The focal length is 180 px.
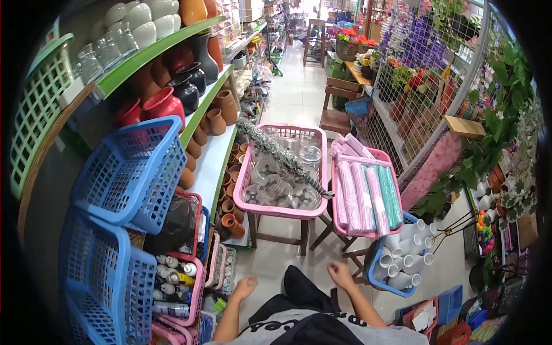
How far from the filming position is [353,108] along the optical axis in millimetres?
1364

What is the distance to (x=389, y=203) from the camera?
621mm

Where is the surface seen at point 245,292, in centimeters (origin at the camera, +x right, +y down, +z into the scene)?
(-11.4, 39.8, 47.0)

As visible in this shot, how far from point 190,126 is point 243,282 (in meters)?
0.611

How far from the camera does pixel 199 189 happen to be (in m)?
0.891

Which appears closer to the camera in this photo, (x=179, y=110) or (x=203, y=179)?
(x=179, y=110)

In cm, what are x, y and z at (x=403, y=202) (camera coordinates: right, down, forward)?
(72.7, 18.7, 83.5)

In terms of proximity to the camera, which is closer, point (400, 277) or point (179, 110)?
point (179, 110)

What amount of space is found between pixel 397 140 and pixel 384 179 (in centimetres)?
50.8

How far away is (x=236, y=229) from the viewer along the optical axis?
1102mm

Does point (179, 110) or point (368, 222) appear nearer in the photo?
point (179, 110)

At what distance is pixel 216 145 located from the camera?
42.85 inches

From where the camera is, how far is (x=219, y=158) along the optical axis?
1014mm

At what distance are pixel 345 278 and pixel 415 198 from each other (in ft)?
2.129

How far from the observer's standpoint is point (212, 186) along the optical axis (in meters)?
0.896

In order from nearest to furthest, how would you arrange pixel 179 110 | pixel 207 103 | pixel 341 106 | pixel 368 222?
pixel 179 110 → pixel 368 222 → pixel 207 103 → pixel 341 106

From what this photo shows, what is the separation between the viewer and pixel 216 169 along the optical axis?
0.960 metres

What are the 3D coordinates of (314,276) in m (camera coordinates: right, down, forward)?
(0.288, 0.880, 1.260)

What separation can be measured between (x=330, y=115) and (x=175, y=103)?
1555 mm

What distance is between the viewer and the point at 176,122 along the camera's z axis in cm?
36.4

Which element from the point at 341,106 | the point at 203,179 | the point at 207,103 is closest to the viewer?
the point at 207,103

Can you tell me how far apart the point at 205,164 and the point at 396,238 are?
3.684ft

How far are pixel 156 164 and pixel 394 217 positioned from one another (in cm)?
79.3
